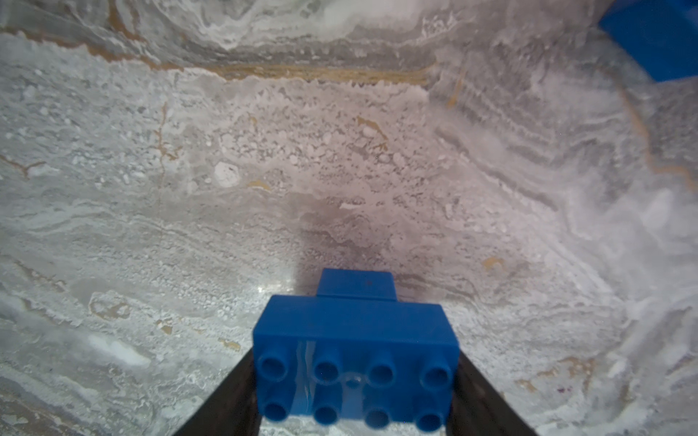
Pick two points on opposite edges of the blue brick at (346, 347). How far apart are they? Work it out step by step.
Physical span ≈ 6.2 cm
Opposite edges: (254, 341), (458, 355)
Span in pixels = √((458 − 254)² + (355 − 341)²) = 204 px
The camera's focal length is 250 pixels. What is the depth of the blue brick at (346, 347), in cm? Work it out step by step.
Distance from the camera = focal length × physical span / span in pixels = 250 × 6.2 / 204 = 7.6 cm
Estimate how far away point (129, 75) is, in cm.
9.5
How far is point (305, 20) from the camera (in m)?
0.088
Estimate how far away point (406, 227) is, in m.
0.106
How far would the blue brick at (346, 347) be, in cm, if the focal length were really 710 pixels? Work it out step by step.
Distance from the camera = focal length × physical span / span in pixels = 710 × 6.2 / 204 = 21.6 cm
